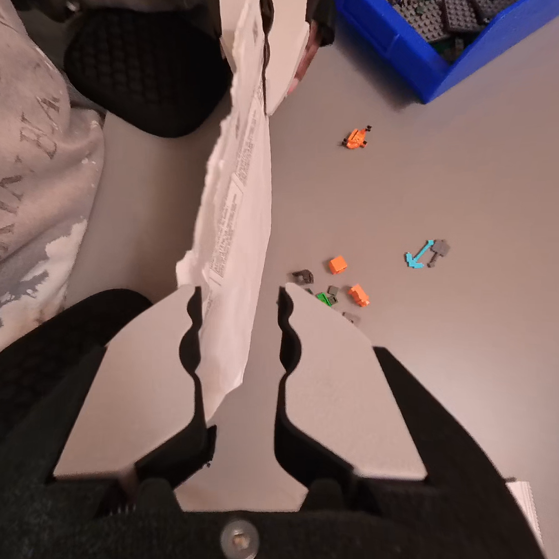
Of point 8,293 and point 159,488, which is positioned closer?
point 159,488

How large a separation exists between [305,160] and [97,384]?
33.5 centimetres

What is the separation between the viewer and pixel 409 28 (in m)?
0.353

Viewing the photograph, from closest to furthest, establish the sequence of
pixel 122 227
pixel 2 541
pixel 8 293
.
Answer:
pixel 2 541 → pixel 8 293 → pixel 122 227

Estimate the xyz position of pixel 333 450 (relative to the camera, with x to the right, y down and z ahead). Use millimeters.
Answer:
(10, 35, 65)

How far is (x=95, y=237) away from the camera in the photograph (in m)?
0.326

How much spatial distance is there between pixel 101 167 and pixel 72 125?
46 mm

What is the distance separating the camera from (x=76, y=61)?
0.359 metres

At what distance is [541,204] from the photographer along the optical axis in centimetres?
37.0

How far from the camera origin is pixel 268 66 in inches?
9.37

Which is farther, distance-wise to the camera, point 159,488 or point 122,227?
point 122,227

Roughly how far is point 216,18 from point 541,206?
34.4 cm

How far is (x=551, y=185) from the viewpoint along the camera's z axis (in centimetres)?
37.6

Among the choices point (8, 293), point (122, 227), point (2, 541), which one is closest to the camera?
point (2, 541)

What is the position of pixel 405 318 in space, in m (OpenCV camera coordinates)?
(0.116, 0.039, 0.329)

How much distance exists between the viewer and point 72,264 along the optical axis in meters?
0.310

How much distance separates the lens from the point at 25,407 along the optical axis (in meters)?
0.260

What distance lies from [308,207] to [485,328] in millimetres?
203

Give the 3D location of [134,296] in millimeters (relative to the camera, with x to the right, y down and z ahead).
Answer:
(-141, 17, 299)

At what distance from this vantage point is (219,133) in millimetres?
369

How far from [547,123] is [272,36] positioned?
322 mm

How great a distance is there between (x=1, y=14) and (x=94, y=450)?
1.235ft
